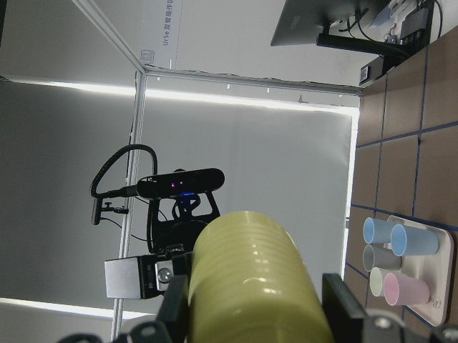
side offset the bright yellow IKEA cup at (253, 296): left 0.4 cm
